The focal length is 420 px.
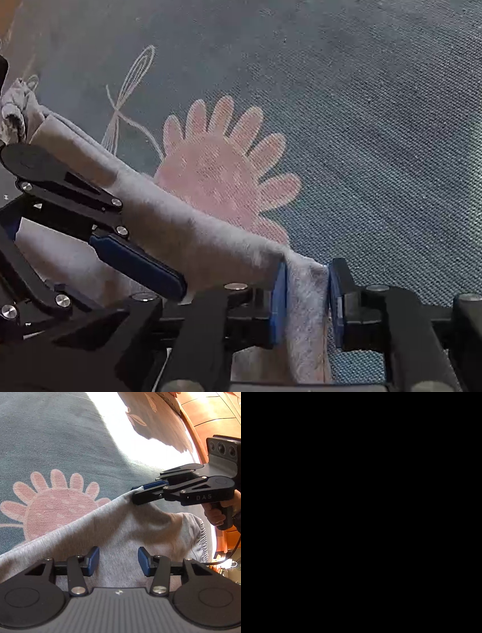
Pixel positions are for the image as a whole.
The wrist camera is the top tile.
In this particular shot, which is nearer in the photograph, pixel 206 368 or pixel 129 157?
pixel 206 368

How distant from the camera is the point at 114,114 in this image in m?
0.354

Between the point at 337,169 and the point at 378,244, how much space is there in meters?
0.043

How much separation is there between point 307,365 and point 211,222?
9.9 cm

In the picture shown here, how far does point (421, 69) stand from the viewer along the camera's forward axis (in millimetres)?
179

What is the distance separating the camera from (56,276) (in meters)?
0.341

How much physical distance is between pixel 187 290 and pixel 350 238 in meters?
0.100

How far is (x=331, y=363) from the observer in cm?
15.0

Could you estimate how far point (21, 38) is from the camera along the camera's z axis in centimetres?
77.2

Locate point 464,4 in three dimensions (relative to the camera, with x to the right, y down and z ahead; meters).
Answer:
(0.106, -0.094, 0.169)

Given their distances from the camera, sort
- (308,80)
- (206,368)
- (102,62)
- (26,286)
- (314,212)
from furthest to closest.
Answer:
(102,62), (308,80), (314,212), (26,286), (206,368)

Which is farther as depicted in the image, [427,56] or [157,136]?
[157,136]

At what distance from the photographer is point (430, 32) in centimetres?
17.9

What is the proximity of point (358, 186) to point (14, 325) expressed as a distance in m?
0.163

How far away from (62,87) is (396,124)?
16.53 inches

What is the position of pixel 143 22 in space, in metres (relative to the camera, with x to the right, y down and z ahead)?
(-0.098, -0.162, 0.372)

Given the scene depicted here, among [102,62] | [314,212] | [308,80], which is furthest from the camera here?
[102,62]

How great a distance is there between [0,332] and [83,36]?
1.391 ft

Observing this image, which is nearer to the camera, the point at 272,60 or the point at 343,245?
the point at 343,245

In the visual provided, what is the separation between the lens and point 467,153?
15.4cm

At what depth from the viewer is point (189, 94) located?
0.953 ft

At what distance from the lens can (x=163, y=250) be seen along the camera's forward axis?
248mm

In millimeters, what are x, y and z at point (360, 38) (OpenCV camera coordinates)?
(62, -83, 207)
